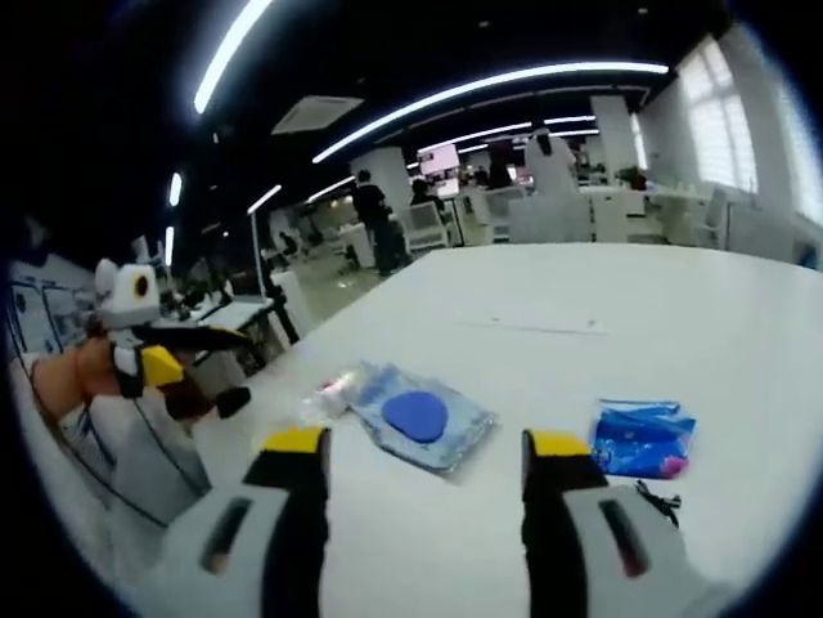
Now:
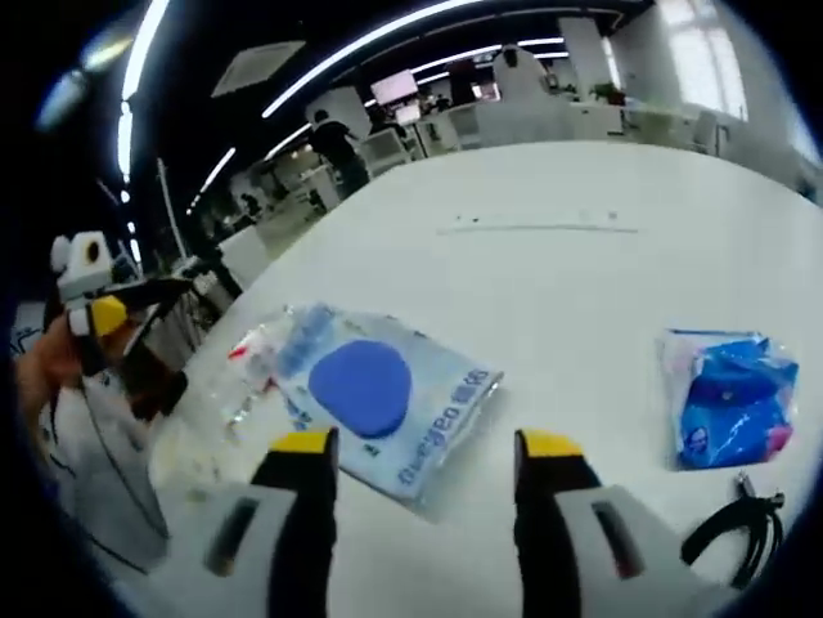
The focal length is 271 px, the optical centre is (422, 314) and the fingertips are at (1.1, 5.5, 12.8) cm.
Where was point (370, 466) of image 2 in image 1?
[423, 455]
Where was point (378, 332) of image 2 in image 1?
[428, 387]
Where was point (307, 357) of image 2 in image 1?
[377, 396]
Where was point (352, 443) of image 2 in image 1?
[411, 445]
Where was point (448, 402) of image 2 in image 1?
[468, 425]
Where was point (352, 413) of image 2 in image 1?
[411, 429]
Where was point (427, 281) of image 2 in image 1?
[460, 359]
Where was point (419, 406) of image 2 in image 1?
[452, 427]
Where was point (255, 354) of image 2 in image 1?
[342, 390]
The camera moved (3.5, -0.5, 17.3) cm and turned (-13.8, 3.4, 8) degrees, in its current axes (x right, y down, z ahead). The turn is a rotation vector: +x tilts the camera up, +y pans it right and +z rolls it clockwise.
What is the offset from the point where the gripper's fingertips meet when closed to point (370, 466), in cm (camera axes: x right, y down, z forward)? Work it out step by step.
Match in image 1: (423, 455)
Lens distortion: noticeable, but triangulation still works here
With the camera's turn undone = (423, 455) rotated by (13.8, -3.4, -8) degrees = (421, 380)
Disparity in y = 380 - 466 = -86 px
Pixels from centre = 380 - 314 = 66 px
Depth = (focal length * move down - pixels from centre * move ahead) / disparity = (271 * (-0.5) - 66 * 17.3) / (-86) = (-135.5 - 1141.8) / (-86) = -1277.3 / (-86) = 14.9 cm
Right of the camera ≈ -3.3 cm
Down from the camera ≈ 9.6 cm
From the fingertips = (right, down, depth) - fingertips = (-3.3, 9.6, 14.9) - (1.1, 5.5, 12.8) = (-4.4, 4.1, 2.1) cm
Would closing now pinch that exact spot? no
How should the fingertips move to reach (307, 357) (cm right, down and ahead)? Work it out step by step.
Match in image 1: (377, 396)
Lens distortion: too large to triangulate
Depth by eye ≈ 25.6 cm
Right of the camera ≈ -11.7 cm
Down from the camera ≈ 4.4 cm
From the fingertips = (right, down, depth) - fingertips = (-11.7, 4.4, 25.6) - (1.1, 5.5, 12.8) = (-12.8, -1.1, 12.8) cm
Would closing now pinch that exact spot? no
